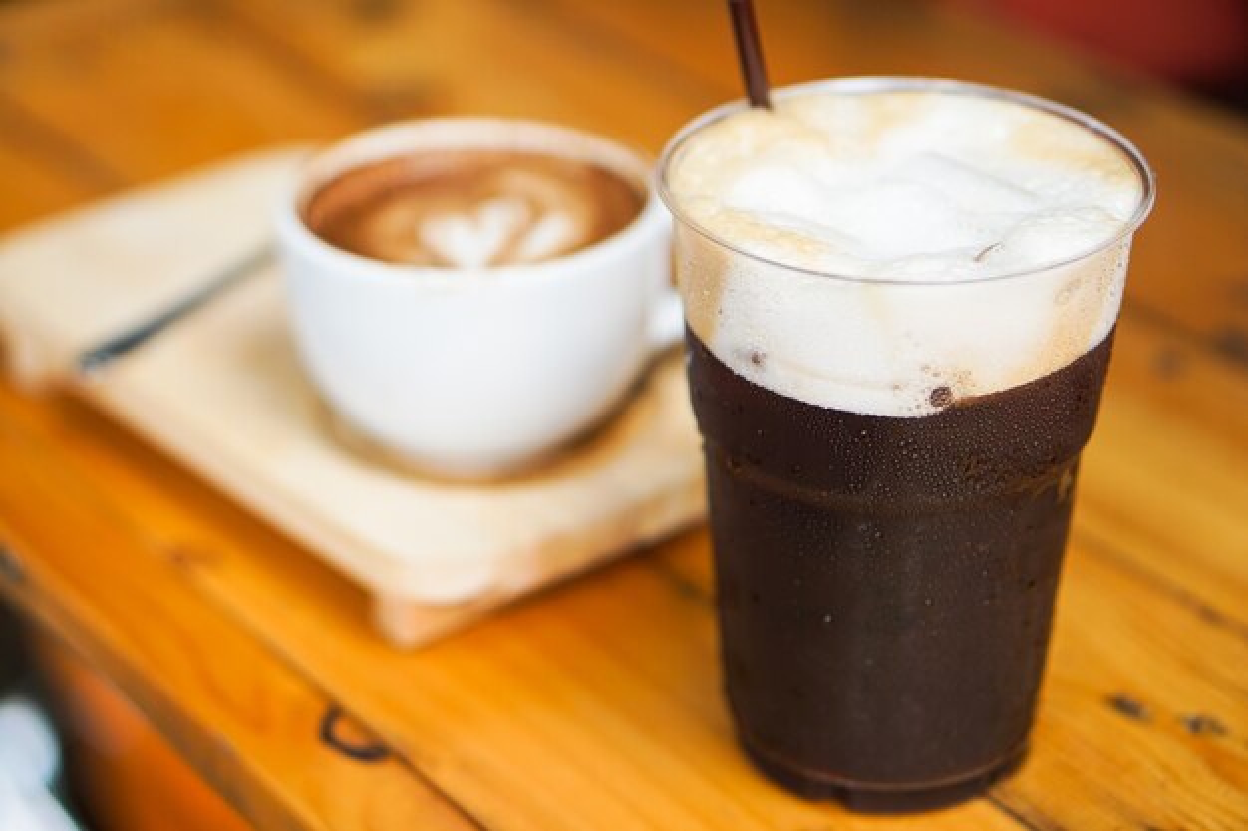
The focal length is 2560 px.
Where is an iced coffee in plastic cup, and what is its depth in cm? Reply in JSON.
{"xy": [894, 413], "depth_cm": 47.2}
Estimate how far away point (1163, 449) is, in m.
0.635
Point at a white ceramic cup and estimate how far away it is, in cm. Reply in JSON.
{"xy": [477, 321], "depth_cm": 58.0}
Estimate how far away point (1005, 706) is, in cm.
52.2
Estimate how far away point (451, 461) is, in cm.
60.7
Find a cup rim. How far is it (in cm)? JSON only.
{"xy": [916, 84], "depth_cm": 52.9}
